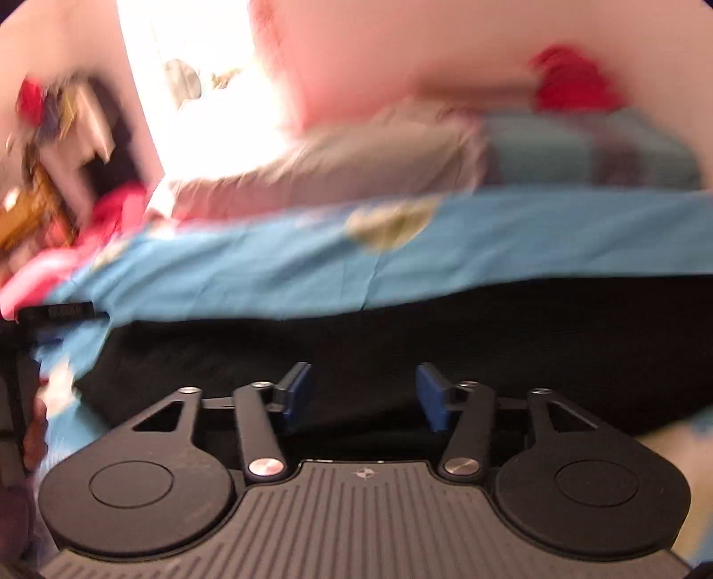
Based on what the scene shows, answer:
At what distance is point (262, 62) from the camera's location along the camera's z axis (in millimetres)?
1271

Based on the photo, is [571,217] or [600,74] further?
[600,74]

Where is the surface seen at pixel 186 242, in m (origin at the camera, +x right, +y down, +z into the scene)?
(-0.286, -0.076, 0.484)

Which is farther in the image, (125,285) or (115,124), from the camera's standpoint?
(115,124)

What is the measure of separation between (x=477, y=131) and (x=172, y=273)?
0.787 meters

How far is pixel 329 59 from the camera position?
1.211 m

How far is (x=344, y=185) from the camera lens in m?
0.850

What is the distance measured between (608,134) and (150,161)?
7.585ft

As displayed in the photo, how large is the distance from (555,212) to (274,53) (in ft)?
4.955

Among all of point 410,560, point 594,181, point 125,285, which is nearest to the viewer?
point 410,560

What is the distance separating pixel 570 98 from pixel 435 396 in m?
1.356

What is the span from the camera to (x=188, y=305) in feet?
1.215

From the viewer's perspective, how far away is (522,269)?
0.874ft

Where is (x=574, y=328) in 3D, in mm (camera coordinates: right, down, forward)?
(150, 28, 201)

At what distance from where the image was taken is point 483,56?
3.446 ft

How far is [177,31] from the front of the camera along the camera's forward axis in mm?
1394

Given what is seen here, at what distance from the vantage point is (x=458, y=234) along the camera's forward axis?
1.095 feet

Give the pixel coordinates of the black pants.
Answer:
[446, 339]
